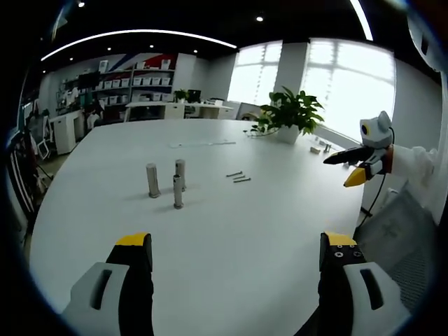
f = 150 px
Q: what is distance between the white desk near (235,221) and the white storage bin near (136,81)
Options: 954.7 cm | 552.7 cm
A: 552.7 cm
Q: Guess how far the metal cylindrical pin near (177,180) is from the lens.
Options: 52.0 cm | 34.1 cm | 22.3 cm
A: 22.3 cm
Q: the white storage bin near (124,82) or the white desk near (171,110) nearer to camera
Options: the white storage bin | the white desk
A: the white desk
